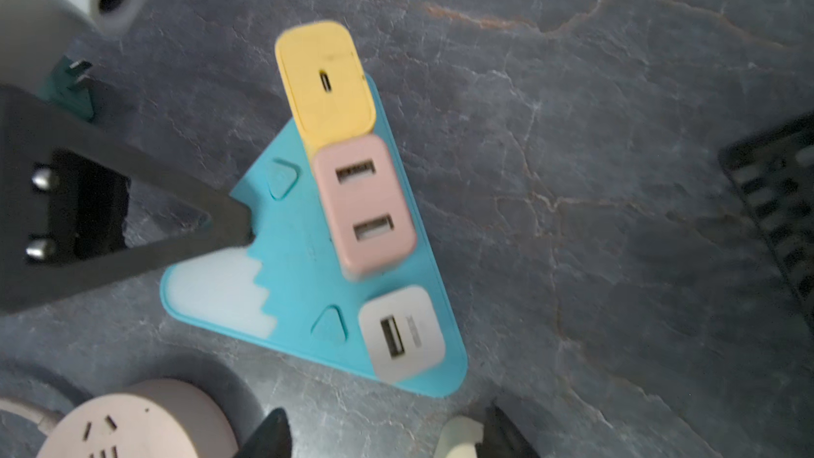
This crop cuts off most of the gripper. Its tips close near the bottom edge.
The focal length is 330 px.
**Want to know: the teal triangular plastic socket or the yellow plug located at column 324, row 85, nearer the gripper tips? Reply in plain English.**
The teal triangular plastic socket is nearest.

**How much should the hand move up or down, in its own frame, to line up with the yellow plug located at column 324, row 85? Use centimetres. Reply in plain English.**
It's 8.3 centimetres up in the gripper's frame.

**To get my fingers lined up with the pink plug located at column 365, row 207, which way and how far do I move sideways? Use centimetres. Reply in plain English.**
0.5 centimetres left, approximately.

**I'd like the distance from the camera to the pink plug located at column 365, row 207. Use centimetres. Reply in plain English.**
Depth: 10.0 centimetres.

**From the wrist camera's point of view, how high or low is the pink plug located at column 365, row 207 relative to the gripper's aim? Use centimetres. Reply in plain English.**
I'd say 5.3 centimetres up.

